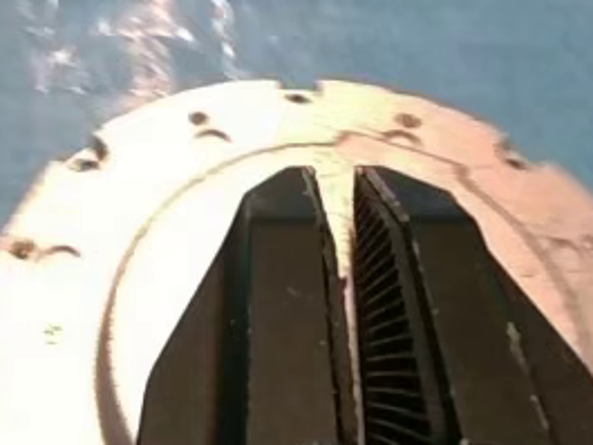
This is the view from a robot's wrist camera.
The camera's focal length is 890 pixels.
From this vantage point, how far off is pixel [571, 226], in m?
Roughly 0.120 metres from the viewpoint.

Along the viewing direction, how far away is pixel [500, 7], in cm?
Looks like 22.4 centimetres.

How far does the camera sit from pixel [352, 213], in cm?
10.4 centimetres from the camera.

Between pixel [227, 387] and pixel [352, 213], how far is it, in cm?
I'd say 3.8 centimetres.

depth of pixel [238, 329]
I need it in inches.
That's 2.9 inches.

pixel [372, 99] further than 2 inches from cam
Yep

